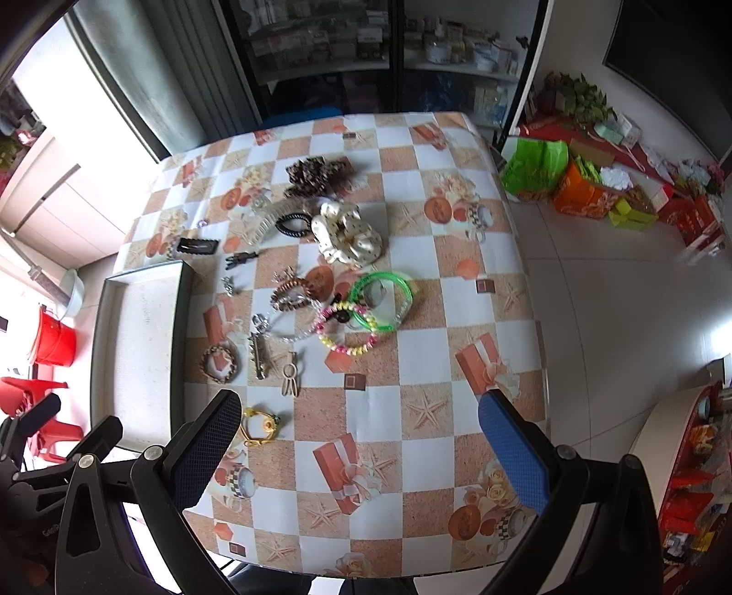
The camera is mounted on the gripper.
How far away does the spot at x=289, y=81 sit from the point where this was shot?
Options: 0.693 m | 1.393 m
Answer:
0.693 m
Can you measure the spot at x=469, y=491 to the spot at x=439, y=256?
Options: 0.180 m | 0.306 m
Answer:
0.306 m
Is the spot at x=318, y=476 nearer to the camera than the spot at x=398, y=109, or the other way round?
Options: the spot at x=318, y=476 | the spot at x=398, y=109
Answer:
the spot at x=318, y=476
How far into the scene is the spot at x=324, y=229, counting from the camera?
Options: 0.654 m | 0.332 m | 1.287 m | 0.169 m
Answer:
0.332 m
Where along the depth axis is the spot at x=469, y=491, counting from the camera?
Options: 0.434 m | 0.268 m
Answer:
0.268 m
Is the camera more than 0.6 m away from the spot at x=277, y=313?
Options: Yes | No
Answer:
No
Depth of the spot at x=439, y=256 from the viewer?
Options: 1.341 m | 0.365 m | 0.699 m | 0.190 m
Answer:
0.365 m
